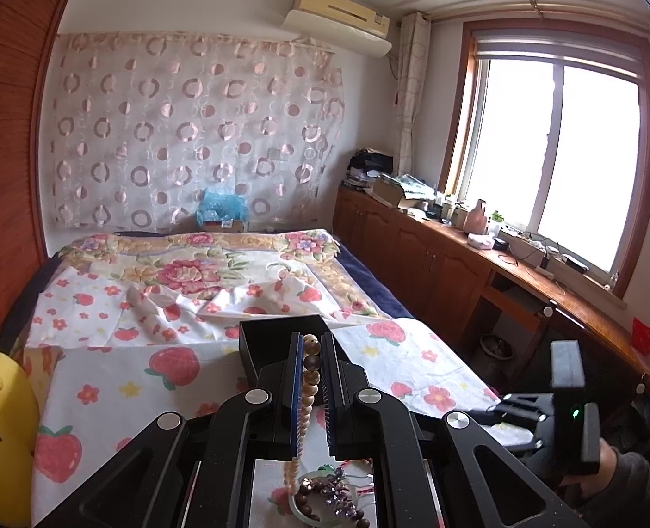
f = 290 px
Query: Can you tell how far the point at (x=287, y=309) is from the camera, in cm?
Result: The depth is 96.9 centimeters.
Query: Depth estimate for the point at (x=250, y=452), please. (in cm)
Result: Close to 6.4 centimeters.
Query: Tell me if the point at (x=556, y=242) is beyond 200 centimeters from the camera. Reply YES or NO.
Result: NO
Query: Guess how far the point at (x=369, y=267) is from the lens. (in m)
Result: Depth: 2.108 meters.
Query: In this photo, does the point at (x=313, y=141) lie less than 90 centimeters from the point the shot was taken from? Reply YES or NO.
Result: NO
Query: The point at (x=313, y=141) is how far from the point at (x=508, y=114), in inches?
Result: 59.4 inches or so.
